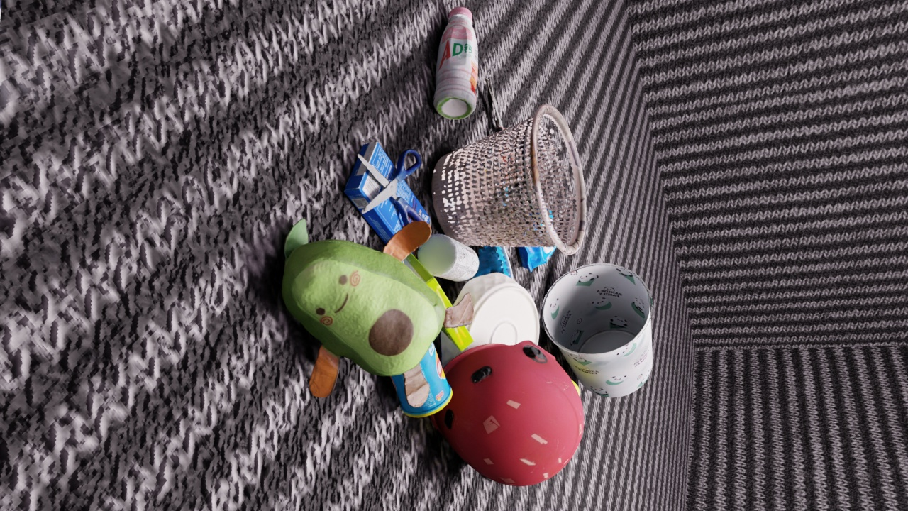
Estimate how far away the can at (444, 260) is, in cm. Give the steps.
Edges: (421, 245), (475, 274)
Real span ≈ 8.9 cm
Span in the image = sqrt((475 - 421)^2 + (274 - 245)^2) = 61 px
Focal length ≈ 650 px
Distance = focal length * real span / span in the image = 650 * 8.9 / 61 = 94.8 cm
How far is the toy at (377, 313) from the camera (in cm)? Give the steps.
Edges: (283, 298), (471, 299)
Real span ≈ 20.8 cm
Span in the image = sqrt((471 - 283)^2 + (299 - 298)^2) = 188 px
Distance = focal length * real span / span in the image = 650 * 20.8 / 188 = 71.9 cm
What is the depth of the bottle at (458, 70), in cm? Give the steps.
Edges: (461, 7), (454, 119)
Real span ≈ 18.5 cm
Span in the image = sqrt((461 - 454)^2 + (119 - 7)^2) = 112 px
Distance = focal length * real span / span in the image = 650 * 18.5 / 112 = 107.4 cm
